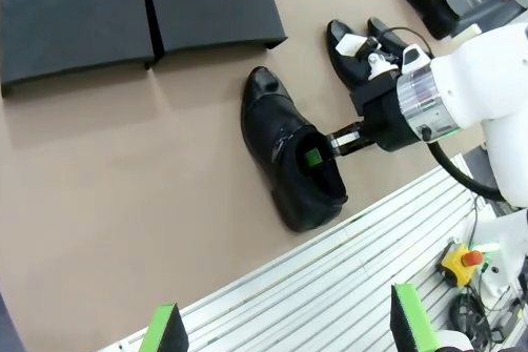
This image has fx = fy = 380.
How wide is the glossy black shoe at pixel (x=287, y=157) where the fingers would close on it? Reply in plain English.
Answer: Roughly 10.4 centimeters.
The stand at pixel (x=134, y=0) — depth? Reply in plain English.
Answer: 46.1 centimeters.
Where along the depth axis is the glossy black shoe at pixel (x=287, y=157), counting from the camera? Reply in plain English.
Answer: 50.7 centimeters.
